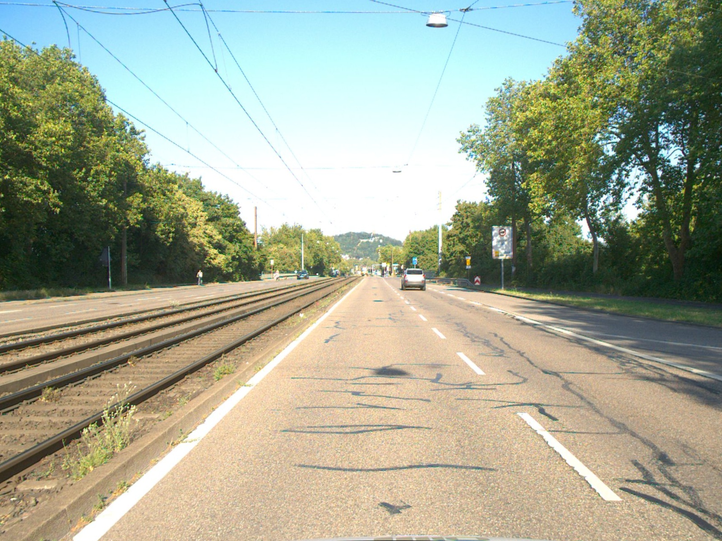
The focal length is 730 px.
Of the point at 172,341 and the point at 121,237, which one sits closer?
the point at 172,341

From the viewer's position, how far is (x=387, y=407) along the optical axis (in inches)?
325

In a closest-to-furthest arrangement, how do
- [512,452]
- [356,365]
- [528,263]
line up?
[512,452] < [356,365] < [528,263]

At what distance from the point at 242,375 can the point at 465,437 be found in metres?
4.06

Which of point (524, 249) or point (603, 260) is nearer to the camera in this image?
point (603, 260)

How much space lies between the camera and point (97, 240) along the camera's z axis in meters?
59.3

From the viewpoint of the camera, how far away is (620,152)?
35509 millimetres

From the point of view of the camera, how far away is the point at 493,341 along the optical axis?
16.5m

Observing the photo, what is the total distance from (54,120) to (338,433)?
47932 millimetres

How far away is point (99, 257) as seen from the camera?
207 ft

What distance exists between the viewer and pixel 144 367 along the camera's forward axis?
13.0 m

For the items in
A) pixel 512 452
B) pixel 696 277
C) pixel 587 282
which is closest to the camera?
pixel 512 452

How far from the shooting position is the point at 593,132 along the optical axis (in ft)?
142

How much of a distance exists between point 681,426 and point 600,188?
31.4m

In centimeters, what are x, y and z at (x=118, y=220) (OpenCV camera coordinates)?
(-1971, -386, 6032)

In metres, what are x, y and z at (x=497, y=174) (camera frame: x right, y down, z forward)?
(11.86, -8.00, 62.93)

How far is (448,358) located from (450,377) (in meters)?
2.48

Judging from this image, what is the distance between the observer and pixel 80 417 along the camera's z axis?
28.5 ft

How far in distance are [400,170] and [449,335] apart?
99.4ft

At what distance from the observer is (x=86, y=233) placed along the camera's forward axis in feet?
192

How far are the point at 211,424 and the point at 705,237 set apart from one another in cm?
3128

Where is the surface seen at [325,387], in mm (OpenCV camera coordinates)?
(-461, 1470, 9617)

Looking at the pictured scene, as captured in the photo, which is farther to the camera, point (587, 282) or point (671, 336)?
point (587, 282)
